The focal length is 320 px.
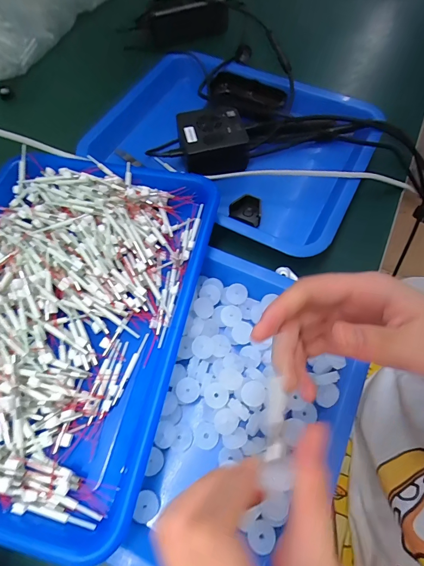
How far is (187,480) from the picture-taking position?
0.28m

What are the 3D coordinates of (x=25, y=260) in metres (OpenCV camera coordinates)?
(-0.175, -0.021, 0.305)

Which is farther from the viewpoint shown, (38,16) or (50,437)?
(38,16)

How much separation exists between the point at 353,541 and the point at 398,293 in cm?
35.1

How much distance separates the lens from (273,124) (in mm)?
434

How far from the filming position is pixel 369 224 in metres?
0.43

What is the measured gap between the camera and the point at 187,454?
0.915ft

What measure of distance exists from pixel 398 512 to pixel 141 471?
0.25 m

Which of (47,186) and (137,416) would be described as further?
(47,186)

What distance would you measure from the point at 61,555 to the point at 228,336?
7.80 inches

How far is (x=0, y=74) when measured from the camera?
1.582 feet

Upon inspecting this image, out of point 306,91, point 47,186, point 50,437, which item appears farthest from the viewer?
point 306,91

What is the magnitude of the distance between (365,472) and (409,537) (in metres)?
0.12

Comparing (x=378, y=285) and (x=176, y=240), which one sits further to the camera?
(x=176, y=240)

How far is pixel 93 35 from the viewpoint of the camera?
55.3 centimetres

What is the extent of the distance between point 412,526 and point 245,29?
609 millimetres

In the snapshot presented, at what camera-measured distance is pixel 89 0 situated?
0.56m

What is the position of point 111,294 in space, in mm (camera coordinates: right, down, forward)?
(-91, 10, 293)

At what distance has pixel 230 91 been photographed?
0.47 meters

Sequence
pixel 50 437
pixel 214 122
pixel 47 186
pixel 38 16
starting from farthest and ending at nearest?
pixel 38 16
pixel 214 122
pixel 47 186
pixel 50 437

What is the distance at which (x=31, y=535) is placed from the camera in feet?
0.71

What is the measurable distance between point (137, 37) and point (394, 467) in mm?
672

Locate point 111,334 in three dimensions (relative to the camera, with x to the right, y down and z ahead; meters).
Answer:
(-0.089, 0.046, 0.290)
